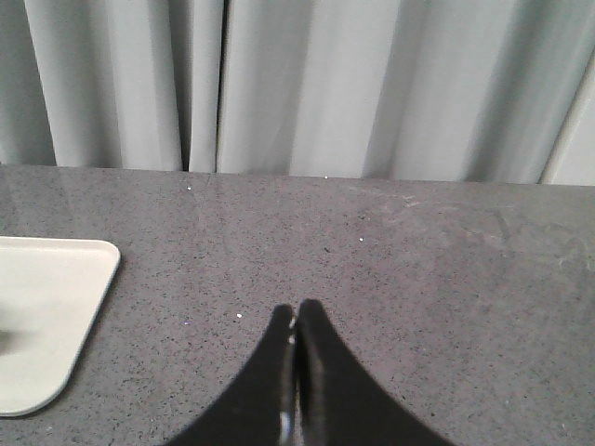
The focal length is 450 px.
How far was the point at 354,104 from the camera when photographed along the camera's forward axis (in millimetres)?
685

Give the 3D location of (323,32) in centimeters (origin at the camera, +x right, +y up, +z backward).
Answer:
(3.3, 25.6, -64.6)

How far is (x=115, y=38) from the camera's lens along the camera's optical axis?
0.622 meters

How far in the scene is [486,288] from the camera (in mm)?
540

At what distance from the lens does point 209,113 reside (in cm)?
67.4

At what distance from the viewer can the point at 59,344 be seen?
1.412 ft

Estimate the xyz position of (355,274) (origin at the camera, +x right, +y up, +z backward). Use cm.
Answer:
(6.6, -7.4, -54.7)

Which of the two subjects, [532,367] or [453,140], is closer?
[532,367]

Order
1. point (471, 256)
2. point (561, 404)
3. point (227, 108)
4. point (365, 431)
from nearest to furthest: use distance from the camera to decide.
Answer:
point (365, 431) < point (561, 404) < point (471, 256) < point (227, 108)

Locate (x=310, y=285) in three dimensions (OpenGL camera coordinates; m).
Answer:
(0.011, -0.083, -0.524)

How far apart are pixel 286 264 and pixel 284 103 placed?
278 mm

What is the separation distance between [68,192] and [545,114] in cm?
71.7

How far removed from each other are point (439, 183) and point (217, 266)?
0.406 m

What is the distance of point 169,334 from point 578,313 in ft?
1.461

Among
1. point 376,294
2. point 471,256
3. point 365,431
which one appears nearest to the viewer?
point 365,431

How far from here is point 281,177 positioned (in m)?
0.731

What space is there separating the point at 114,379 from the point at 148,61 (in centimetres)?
42.1

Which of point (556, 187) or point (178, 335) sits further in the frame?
point (556, 187)

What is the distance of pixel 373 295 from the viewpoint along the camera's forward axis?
518mm

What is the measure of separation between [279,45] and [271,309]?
374mm

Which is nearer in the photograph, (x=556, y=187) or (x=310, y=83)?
(x=310, y=83)

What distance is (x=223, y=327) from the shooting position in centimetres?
46.4

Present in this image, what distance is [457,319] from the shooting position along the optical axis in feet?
1.629
